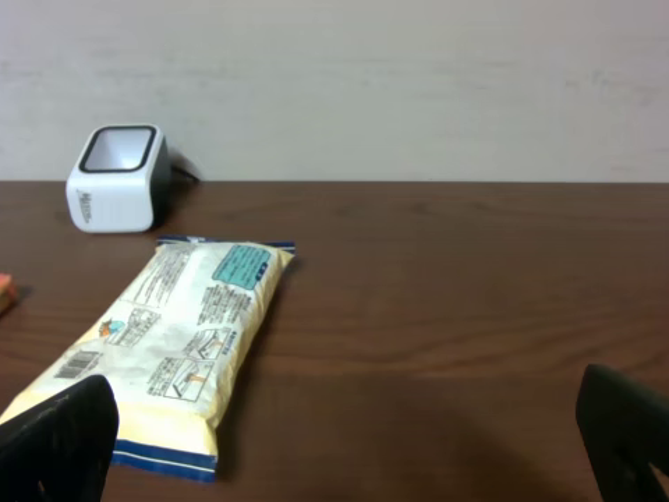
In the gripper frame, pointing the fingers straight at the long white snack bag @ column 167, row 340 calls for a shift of 11.3 centimeters left and 10.6 centimeters down.
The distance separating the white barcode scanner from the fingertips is 44.7 centimeters.
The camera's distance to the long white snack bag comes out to 29.4 centimeters.
